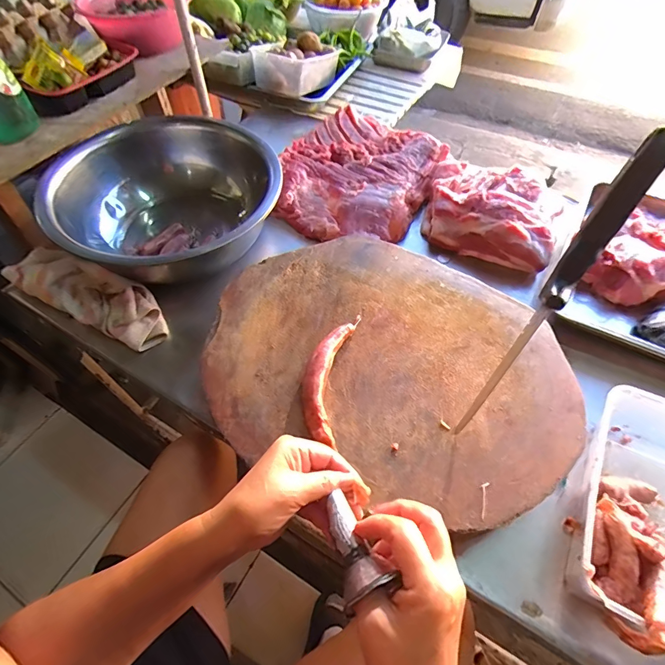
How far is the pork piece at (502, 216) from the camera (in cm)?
74.2
